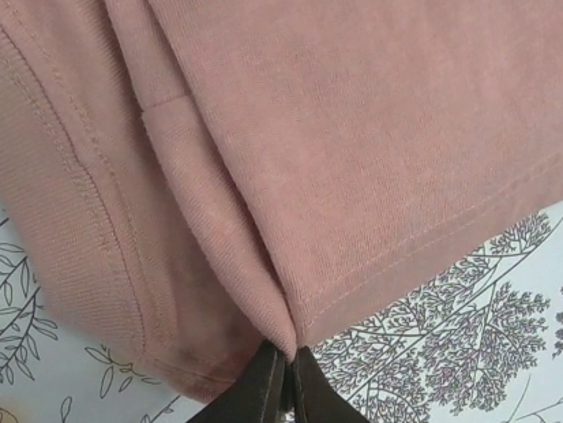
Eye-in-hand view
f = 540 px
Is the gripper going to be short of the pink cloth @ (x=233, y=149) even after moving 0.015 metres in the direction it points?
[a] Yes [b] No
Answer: a
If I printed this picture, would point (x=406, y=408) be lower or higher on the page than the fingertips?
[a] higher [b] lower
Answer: b
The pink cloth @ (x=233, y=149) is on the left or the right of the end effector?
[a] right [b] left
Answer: b
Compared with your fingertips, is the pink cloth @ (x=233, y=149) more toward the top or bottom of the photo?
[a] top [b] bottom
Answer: a
